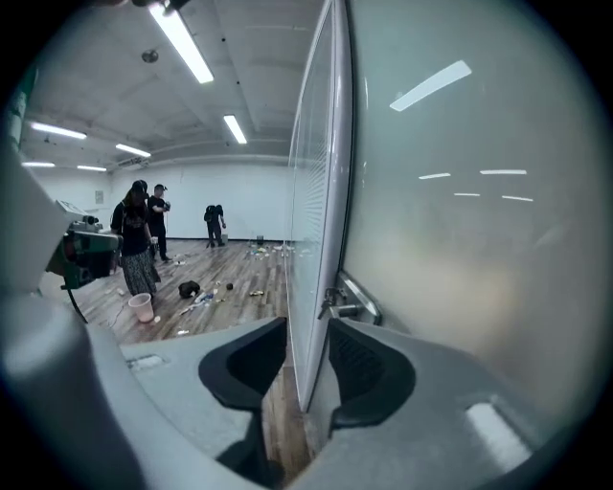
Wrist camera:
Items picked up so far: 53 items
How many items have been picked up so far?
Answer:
53 items
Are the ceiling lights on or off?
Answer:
on
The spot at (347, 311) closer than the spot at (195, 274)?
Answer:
Yep
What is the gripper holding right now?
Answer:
nothing visible
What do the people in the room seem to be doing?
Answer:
picking up scattered items
